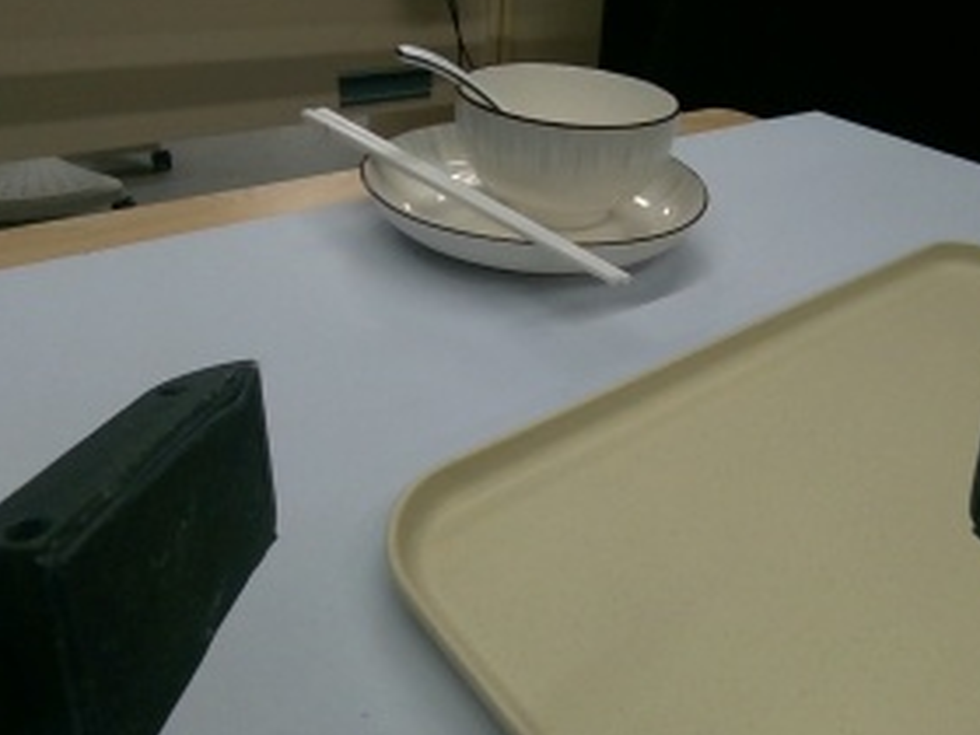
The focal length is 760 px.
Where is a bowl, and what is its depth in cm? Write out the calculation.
Position in the image: (572, 148)
Endpoints: (467, 145), (670, 145)
Apparent size = 670 - 467 = 203 px
Actual size ≈ 9.8 cm
Depth = focal length · actual size / apparent size = 760 · 9.8 / 203 = 36.7 cm
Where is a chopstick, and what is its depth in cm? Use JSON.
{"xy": [565, 246], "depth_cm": 31.4}
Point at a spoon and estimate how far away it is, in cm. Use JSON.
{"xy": [414, 54], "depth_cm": 35.6}
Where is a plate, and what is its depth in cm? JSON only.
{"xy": [435, 229], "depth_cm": 33.1}
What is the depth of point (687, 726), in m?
0.174
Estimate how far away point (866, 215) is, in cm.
47.8
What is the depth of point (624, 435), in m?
0.262
